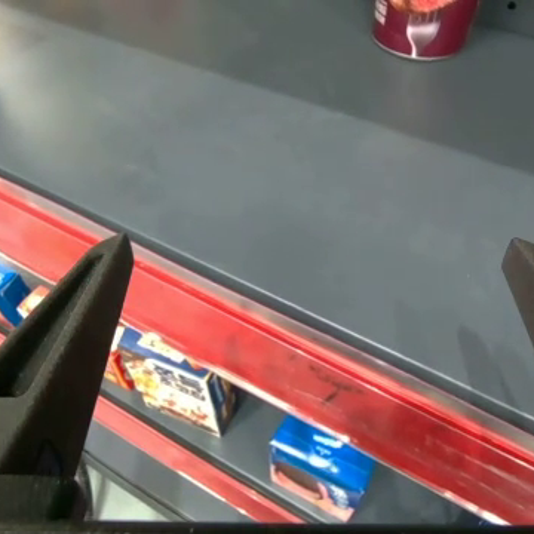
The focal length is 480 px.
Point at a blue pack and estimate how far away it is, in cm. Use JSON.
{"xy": [321, 467], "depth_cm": 42.6}
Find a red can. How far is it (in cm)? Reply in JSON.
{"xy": [423, 27], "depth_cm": 30.6}
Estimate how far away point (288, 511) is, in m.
0.52
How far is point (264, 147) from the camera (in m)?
0.26
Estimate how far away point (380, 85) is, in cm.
29.6
